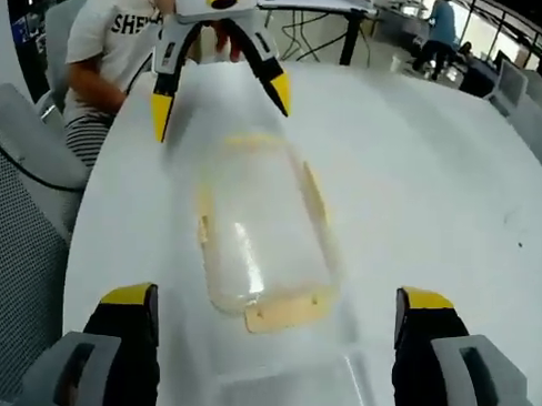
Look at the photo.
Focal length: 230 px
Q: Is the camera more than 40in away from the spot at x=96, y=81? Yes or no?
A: no
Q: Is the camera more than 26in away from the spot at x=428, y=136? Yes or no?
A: no
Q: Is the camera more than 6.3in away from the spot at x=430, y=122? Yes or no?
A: yes
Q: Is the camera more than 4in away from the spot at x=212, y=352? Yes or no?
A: yes
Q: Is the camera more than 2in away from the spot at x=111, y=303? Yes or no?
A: yes
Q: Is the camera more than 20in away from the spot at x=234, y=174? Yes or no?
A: no
